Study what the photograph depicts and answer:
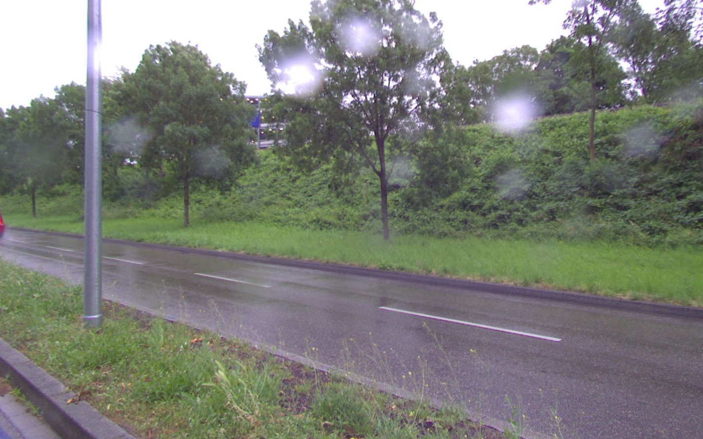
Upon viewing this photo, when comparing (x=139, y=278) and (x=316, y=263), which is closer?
(x=139, y=278)

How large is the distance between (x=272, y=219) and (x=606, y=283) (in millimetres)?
19352

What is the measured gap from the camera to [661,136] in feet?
62.6

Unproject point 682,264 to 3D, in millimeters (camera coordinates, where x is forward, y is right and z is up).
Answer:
(10458, 7285, -977)

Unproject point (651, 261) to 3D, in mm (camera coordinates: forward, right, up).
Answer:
(11334, 7133, -979)

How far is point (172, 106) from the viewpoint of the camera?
24436mm

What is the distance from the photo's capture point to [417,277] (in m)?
11.3

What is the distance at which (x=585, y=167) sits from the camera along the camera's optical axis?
19.2 meters

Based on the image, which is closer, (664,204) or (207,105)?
(664,204)

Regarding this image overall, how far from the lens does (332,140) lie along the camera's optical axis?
48.5 feet

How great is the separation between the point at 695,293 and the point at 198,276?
401 inches

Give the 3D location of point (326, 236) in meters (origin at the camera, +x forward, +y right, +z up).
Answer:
(20.77, -1.03, -0.70)

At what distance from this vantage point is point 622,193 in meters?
16.7

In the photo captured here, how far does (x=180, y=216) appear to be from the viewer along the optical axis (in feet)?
110

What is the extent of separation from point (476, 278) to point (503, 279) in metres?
0.60

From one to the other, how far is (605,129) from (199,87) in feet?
64.6

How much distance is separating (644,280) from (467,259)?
4.05 meters

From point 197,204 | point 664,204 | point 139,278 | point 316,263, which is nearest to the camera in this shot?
point 139,278

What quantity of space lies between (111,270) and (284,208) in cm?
1616

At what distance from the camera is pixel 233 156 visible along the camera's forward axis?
84.5 ft

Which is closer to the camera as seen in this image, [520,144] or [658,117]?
[658,117]

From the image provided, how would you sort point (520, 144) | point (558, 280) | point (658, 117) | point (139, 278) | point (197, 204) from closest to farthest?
1. point (558, 280)
2. point (139, 278)
3. point (658, 117)
4. point (520, 144)
5. point (197, 204)

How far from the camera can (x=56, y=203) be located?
60.5m
